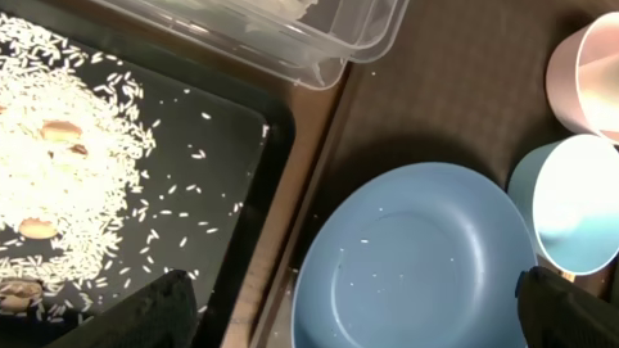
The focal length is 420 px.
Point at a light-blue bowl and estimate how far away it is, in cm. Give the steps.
Position in the image: (572, 188)
Edges: (550, 144), (607, 263)
Apparent size = sqrt((607 - 550)^2 + (263 - 144)^2) = 132 px
Real size: about 11.6 cm
Distance from the camera = focal length * real size / apparent size = 420 * 11.6 / 132 = 36.9 cm
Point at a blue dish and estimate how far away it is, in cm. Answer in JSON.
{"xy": [420, 253], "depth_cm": 33.9}
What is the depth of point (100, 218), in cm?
25.9
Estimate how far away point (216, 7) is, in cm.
25.3
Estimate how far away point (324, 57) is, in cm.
30.7
